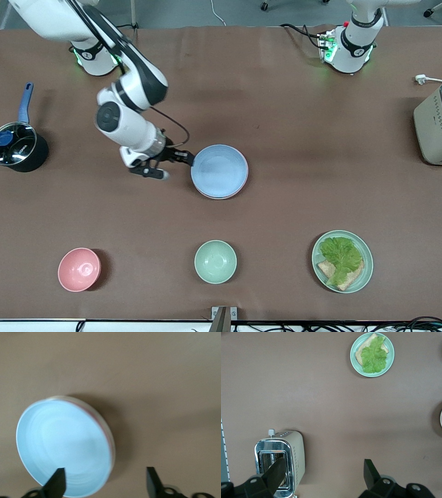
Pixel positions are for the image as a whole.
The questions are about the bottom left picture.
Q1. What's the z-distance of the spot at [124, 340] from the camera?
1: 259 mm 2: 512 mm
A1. 1

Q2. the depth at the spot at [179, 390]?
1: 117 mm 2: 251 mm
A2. 2

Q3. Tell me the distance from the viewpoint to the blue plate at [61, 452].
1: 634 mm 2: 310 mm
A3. 2

